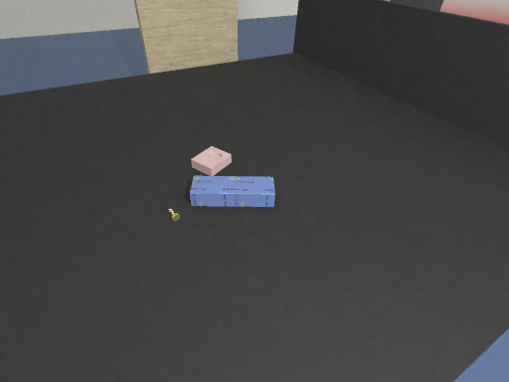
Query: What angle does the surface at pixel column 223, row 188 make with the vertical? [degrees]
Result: 88
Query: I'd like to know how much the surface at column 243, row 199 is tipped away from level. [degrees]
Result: 89
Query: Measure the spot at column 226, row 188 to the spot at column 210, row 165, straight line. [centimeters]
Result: 9.8
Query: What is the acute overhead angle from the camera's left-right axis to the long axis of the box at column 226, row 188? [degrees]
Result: 1
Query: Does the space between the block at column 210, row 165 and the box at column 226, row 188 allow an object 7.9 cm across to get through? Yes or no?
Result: no
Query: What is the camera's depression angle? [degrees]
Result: 40
